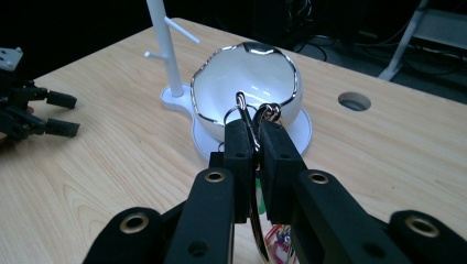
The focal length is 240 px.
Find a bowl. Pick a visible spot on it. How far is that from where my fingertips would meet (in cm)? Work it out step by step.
Where the fingertips would meet: pixel (252, 145), depth ≈ 11.2 cm
Bowl: pixel (248, 68), depth ≈ 33.7 cm
Forward = object depth - fingertip depth = 33.7 - 11.2 = 22.5 cm
Right of the fingertips ≈ 1.3 cm
Down from the fingertips ≈ -9.5 cm
Total distance = sqrt(forward^2 + right^2 + down^2) = sqrt(22.5^2 + 1.3^2 + (-9.5)^2) = 24.5 cm
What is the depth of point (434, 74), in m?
1.47
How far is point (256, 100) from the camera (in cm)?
32.9
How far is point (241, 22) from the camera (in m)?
1.60
